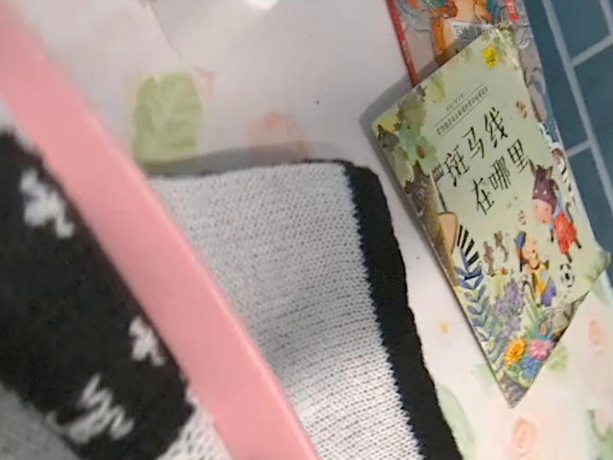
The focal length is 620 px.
<question>Which is at a greater distance from the camera, the spot at (183,77) or the spot at (293,22)?</question>
<answer>the spot at (293,22)</answer>
<question>Which is closest to the camera between the spot at (542,94) and the spot at (27,337)?</question>
<answer>the spot at (27,337)</answer>
<question>Where along the depth axis is the spot at (97,279), counting from the camera?</question>
<answer>110 mm</answer>
